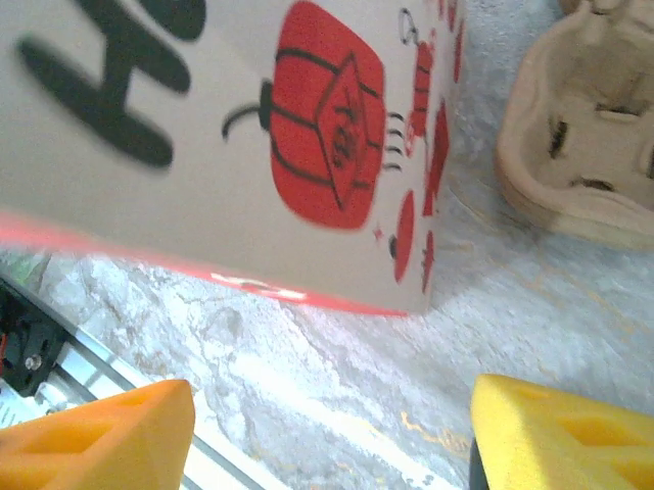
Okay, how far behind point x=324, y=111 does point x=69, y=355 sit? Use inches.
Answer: 11.4
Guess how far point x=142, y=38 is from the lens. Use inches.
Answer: 1.6
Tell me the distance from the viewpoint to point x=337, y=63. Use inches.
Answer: 3.2
